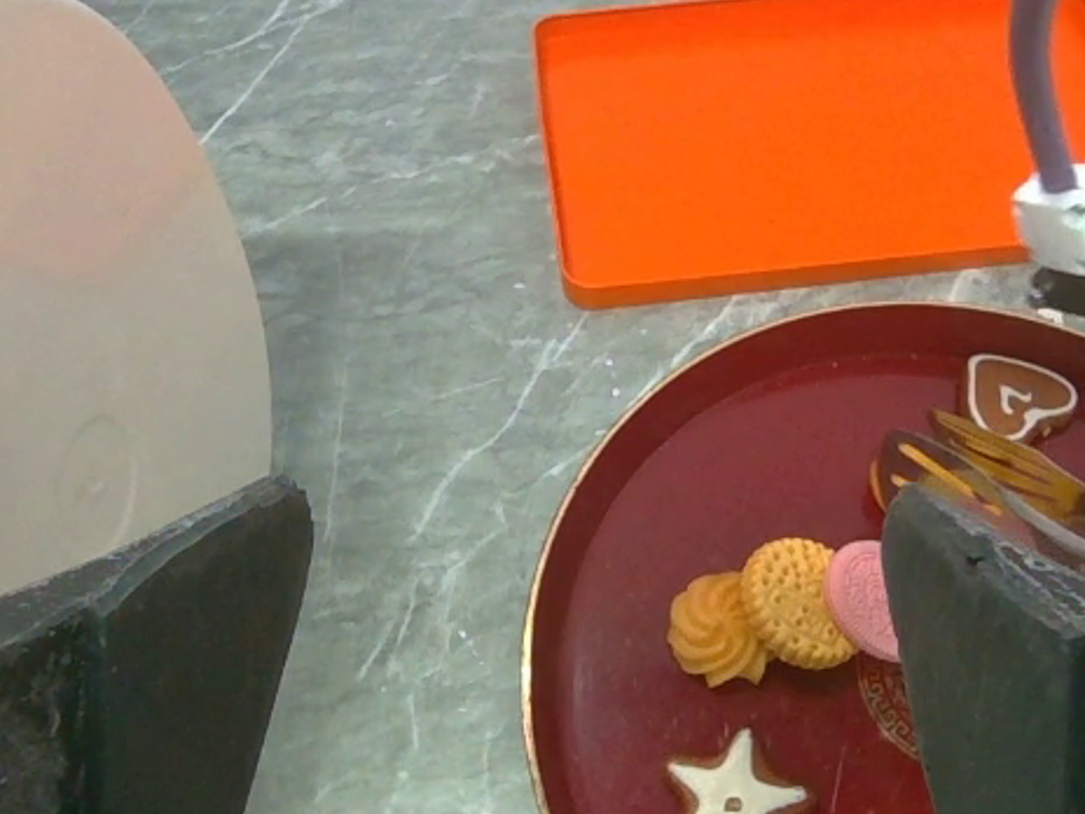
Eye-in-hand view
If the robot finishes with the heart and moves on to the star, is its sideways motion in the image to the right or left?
left

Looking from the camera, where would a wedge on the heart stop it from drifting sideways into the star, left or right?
left

